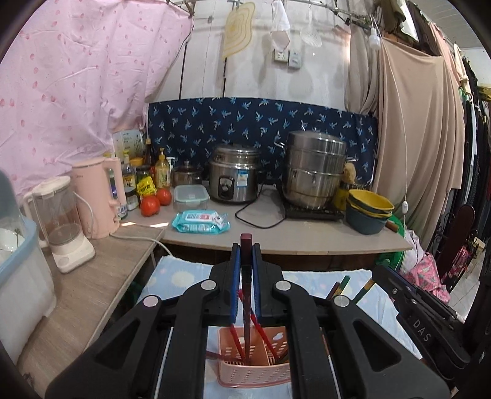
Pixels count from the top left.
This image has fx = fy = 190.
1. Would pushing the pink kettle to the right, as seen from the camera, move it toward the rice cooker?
yes
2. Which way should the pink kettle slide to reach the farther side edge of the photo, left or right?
right
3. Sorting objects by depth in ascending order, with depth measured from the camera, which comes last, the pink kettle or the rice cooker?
the rice cooker
